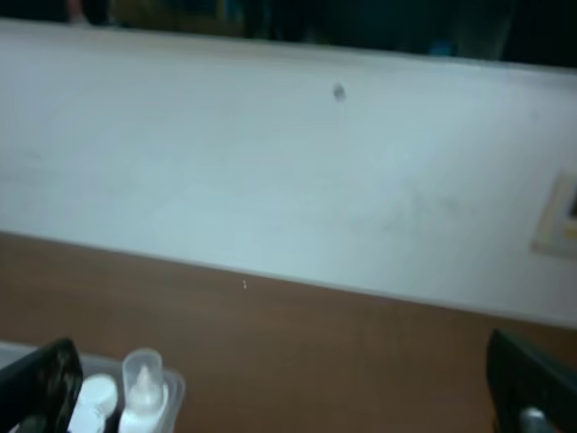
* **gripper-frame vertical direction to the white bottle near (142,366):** Down.
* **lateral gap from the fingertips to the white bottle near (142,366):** Left 4.0 inches.
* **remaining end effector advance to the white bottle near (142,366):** 6.2 inches.
